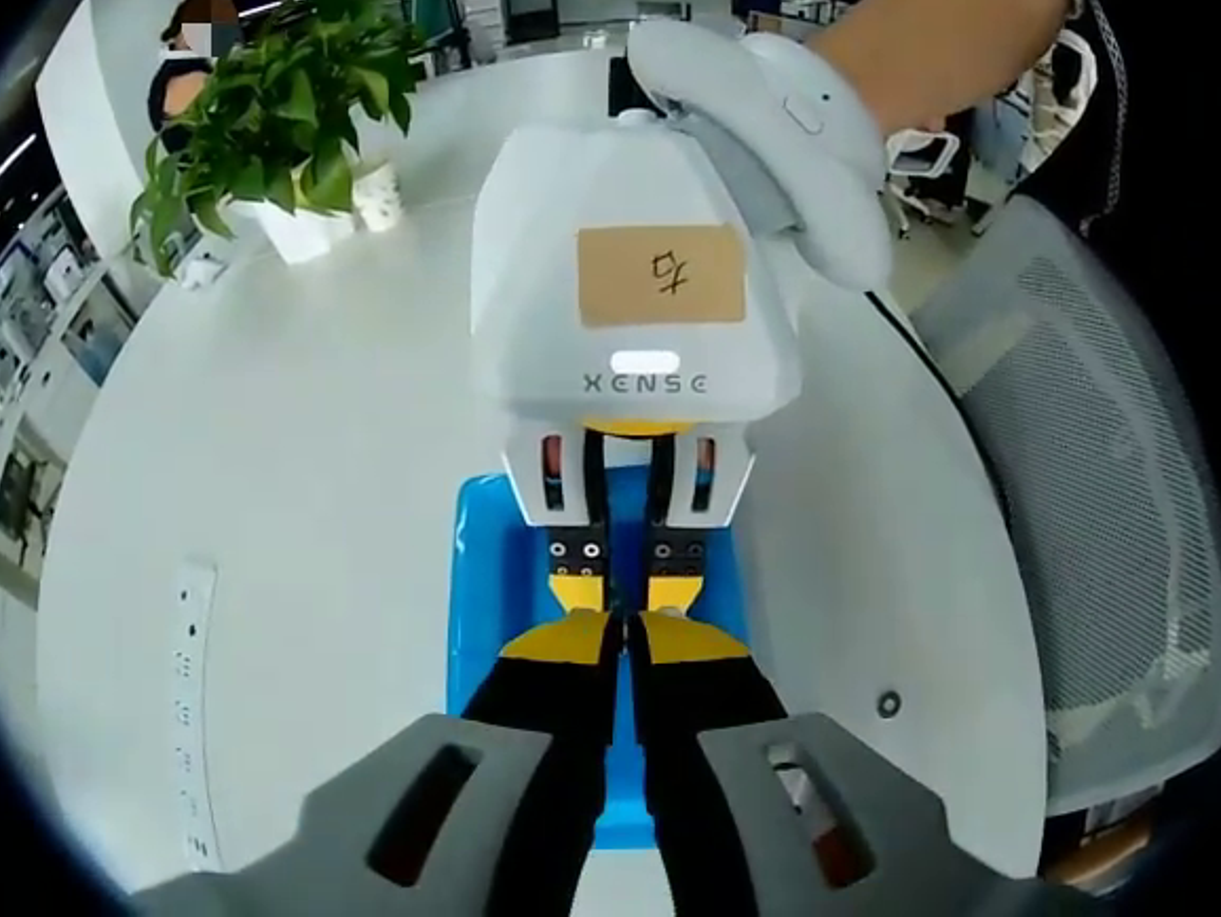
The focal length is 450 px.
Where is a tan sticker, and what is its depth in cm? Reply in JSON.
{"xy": [643, 273], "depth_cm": 6.5}
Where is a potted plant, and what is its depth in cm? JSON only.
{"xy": [296, 172], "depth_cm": 32.4}
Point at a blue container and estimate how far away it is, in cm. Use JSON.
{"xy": [501, 599], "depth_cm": 20.8}
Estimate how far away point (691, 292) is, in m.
0.065
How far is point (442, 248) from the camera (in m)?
0.411
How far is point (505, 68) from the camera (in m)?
1.063
